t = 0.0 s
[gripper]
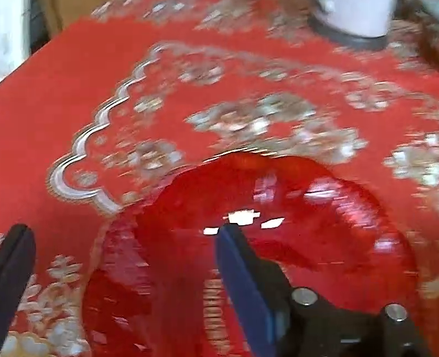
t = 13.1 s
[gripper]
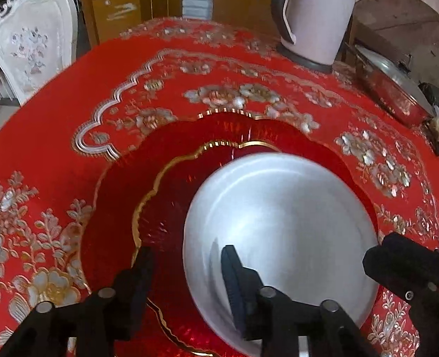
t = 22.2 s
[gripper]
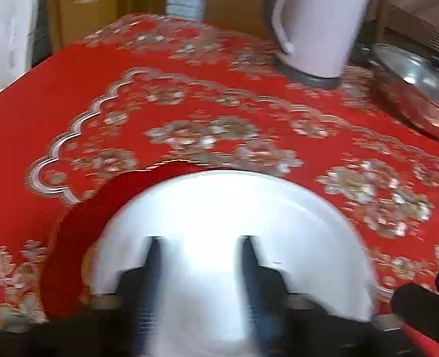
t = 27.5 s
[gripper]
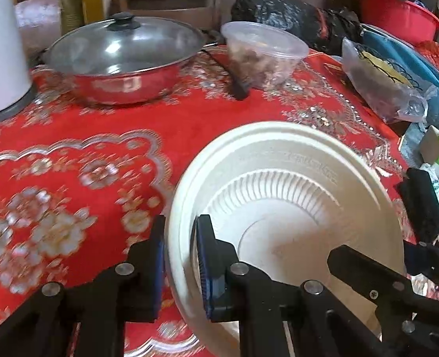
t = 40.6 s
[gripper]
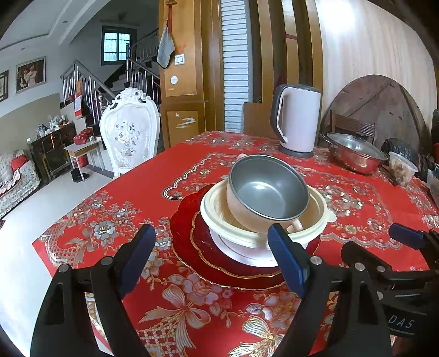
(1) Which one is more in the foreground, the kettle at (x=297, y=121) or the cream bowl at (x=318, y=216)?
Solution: The cream bowl.
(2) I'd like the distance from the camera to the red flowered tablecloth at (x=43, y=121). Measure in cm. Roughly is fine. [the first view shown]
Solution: 32 centimeters.
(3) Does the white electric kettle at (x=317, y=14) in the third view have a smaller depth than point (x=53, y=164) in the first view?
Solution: No.
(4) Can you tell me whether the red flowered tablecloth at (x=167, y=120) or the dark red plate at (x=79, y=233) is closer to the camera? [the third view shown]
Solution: The dark red plate.
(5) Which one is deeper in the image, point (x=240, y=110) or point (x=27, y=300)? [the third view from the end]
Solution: Point (x=240, y=110).
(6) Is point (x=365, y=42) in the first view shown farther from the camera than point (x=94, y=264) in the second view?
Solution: Yes.
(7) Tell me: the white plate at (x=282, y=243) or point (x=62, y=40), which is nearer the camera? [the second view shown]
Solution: The white plate at (x=282, y=243).
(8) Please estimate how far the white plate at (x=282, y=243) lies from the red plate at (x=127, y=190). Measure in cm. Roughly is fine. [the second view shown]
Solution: 11 centimeters.
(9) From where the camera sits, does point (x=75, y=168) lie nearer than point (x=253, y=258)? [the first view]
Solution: No.
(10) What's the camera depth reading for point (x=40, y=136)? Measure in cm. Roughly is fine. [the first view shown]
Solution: 30 centimeters.
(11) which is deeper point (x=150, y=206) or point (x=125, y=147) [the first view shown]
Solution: Point (x=125, y=147).
